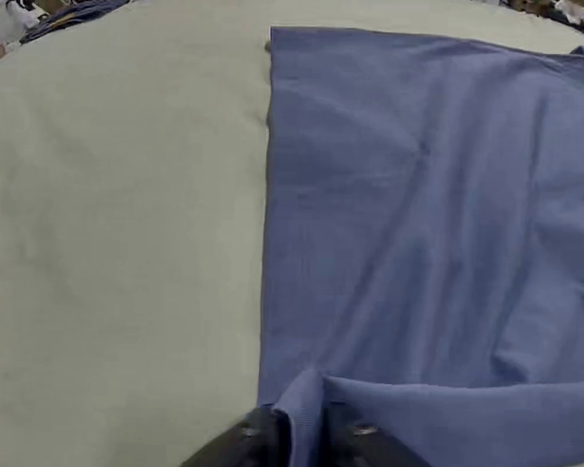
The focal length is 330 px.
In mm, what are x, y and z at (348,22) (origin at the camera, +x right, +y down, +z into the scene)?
(78, -300, 412)

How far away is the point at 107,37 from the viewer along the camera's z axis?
44.2 centimetres

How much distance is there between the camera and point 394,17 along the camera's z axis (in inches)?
17.64

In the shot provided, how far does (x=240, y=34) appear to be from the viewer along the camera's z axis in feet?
1.213

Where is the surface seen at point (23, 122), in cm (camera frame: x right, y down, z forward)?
(-27.5, -12.0, 26.1)

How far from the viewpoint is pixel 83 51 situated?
407 mm

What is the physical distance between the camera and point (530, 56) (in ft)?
1.057

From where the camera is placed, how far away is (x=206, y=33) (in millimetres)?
385

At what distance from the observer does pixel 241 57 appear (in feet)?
1.016

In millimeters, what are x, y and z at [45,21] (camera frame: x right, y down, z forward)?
(-673, -597, 636)

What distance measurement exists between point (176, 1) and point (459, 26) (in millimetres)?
603

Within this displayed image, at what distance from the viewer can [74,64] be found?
36.3cm

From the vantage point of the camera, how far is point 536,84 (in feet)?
0.968
